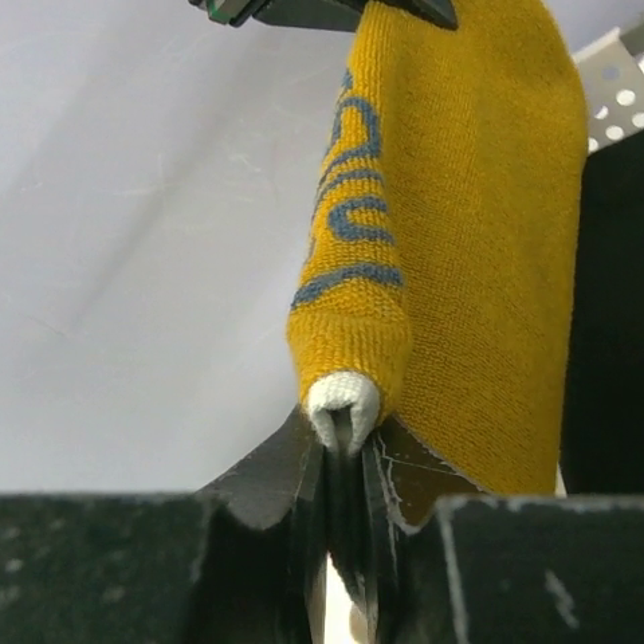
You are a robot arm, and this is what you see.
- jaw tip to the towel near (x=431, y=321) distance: 0.03 m
